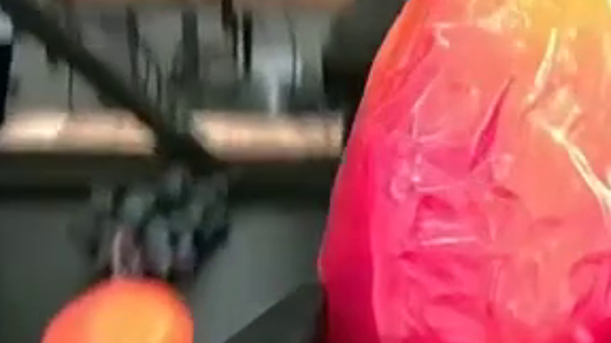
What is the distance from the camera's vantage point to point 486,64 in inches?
3.72

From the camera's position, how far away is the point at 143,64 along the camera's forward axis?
1642 mm

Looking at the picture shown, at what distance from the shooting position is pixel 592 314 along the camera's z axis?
0.084 m

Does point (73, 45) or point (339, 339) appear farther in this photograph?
point (73, 45)

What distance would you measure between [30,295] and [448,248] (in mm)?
445

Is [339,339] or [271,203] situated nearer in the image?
[339,339]

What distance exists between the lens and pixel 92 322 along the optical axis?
353 mm

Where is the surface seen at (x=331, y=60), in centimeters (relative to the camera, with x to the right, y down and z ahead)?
(2.3, -8.9, 56.9)

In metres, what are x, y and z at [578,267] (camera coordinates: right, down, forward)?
(0.035, 0.012, 0.085)

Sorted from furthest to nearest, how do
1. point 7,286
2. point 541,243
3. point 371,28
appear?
point 371,28 > point 7,286 > point 541,243

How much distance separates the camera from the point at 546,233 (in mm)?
86

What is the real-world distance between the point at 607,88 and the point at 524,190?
0.80 inches

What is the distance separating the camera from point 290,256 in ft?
1.709

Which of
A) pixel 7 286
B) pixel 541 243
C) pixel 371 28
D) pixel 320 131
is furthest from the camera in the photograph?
pixel 320 131

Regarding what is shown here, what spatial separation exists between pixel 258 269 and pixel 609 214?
1.413 feet

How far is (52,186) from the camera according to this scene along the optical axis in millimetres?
601

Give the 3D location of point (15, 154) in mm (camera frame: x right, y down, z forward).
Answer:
(-242, -13, 640)

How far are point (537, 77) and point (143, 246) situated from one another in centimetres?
41.8

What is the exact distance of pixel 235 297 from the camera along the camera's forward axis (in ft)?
1.566

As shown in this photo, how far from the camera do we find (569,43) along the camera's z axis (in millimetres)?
94

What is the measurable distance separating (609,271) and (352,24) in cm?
49.3

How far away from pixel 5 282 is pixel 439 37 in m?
0.460
